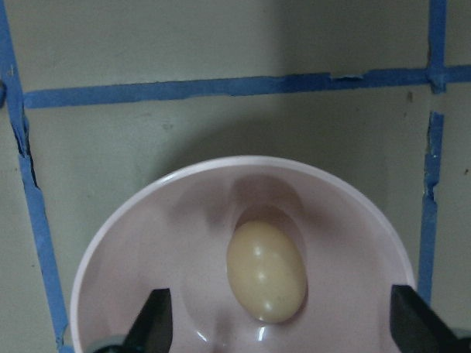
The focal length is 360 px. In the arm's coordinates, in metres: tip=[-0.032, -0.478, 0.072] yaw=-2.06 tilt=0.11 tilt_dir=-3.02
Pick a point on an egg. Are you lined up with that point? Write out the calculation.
Egg: pixel (266, 268)
Going straight down, the gripper lands at: (270, 265)
Gap right in the picture ≈ -0.003 m
Gap up in the picture ≈ -0.001 m
Picture right, in the arm's axes = (cos(yaw), sin(yaw)) = (cos(-2.06), sin(-2.06)) = (-0.470, -0.883)
Picture up, in the arm's axes = (-sin(yaw), cos(yaw)) = (0.883, -0.470)
Move = gap right × picture right + gap up × picture up = -0.003 × (-0.470, -0.883) + (-0.001) × (0.883, -0.470) = (0.001, 0.003) m
New position = tip + move = (-0.032, -0.478) + (0.001, 0.003) = (-0.031, -0.475) m
Distance to move = √(0.001² + 0.003²) = 0.003 m
Lined up (within 0.02 m)? 0.003 < 0.02, so yes
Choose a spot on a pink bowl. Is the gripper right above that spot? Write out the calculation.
Pink bowl: pixel (166, 238)
Going straight down, the gripper lands at: (270, 265)
Gap right in the picture ≈ -0.058 m
Gap up in the picture ≈ 0.010 m
Picture right, in the arm's axes = (cos(yaw), sin(yaw)) = (cos(-2.06), sin(-2.06)) = (-0.470, -0.883)
Picture up, in the arm's axes = (-sin(yaw), cos(yaw)) = (0.883, -0.470)
Move = gap right × picture right + gap up × picture up = -0.058 × (-0.470, -0.883) + 0.010 × (0.883, -0.470) = (0.036, 0.047) m
New position = tip + move = (-0.032, -0.478) + (0.036, 0.047) = (0.004, -0.431) m
Distance to move = √(0.036² + 0.047²) = 0.059 m
Lined up (within 0.02 m)? 0.059 ≥ 0.02, so no
